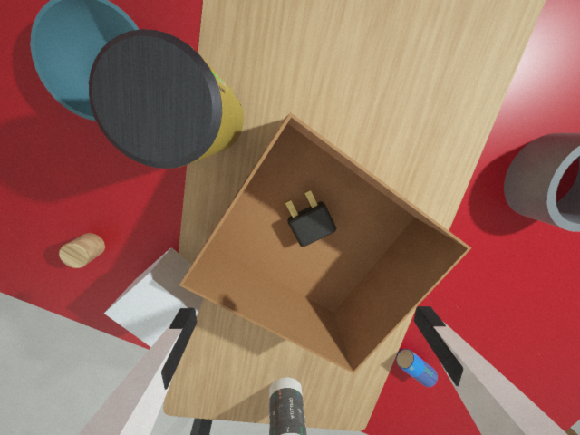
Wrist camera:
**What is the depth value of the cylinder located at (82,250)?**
0.252 metres.

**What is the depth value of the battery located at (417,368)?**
0.330 metres.

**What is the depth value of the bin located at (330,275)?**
0.306 metres.

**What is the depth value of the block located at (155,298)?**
0.238 metres.

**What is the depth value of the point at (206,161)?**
0.260 metres.

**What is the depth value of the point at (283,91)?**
0.245 metres.

